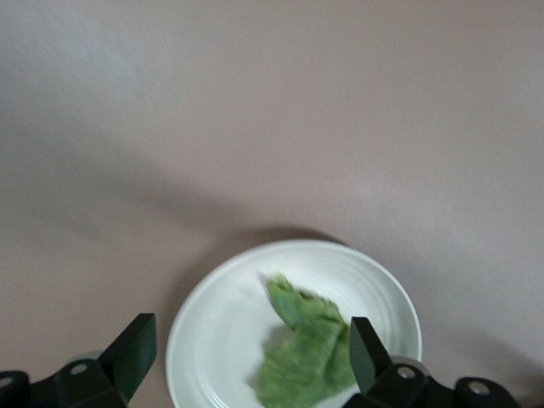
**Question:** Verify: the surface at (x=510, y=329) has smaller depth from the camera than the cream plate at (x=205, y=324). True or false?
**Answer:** false

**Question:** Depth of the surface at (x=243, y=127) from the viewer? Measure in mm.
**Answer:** 244mm

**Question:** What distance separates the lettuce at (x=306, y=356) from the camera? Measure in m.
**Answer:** 0.263m

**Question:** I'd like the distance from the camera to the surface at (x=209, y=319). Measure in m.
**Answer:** 0.250m

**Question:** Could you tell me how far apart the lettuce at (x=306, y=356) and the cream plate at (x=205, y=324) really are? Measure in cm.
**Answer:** 8.5cm

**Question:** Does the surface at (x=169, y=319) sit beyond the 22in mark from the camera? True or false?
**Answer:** false

